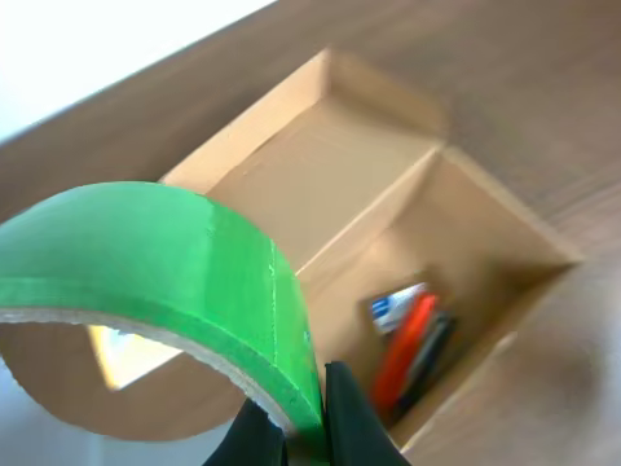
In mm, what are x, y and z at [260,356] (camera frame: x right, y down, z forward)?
(-8, 19, 66)

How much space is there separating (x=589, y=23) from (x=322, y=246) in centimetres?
43.2

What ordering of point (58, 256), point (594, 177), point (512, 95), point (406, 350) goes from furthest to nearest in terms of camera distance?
point (512, 95) → point (594, 177) → point (406, 350) → point (58, 256)

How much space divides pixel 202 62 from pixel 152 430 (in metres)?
0.41

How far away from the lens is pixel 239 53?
20.12 inches

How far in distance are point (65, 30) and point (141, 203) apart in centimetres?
46.7

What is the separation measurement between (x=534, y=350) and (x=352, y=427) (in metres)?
0.38

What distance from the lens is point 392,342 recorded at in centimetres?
36.5

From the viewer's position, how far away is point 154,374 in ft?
1.31

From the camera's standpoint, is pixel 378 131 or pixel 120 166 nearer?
pixel 378 131

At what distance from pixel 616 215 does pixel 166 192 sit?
454 mm

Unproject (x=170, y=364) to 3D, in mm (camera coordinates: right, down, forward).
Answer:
(-134, 125, 400)

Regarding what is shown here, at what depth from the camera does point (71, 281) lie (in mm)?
59

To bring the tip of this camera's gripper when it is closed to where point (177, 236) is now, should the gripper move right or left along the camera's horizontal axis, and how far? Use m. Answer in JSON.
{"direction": "left", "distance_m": 0.025}

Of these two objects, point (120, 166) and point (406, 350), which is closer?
point (406, 350)

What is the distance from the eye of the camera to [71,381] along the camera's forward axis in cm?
40.4

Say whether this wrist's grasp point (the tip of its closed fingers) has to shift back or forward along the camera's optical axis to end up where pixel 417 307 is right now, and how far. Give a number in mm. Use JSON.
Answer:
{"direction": "forward", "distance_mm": 266}

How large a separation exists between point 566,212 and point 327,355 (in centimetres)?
27.2

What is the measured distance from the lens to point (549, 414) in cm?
35.7

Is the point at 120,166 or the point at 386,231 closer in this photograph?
the point at 386,231

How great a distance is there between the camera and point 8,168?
48.8cm

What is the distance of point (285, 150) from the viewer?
0.38m

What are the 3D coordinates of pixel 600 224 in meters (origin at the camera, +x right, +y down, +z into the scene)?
(0.283, -0.008, 0.405)

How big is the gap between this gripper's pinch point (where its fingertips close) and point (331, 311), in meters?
0.31

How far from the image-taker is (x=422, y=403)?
338mm

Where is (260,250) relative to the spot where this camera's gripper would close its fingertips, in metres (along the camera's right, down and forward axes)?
(-0.011, -0.030, 0.005)

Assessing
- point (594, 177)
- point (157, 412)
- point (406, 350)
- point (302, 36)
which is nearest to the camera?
point (406, 350)
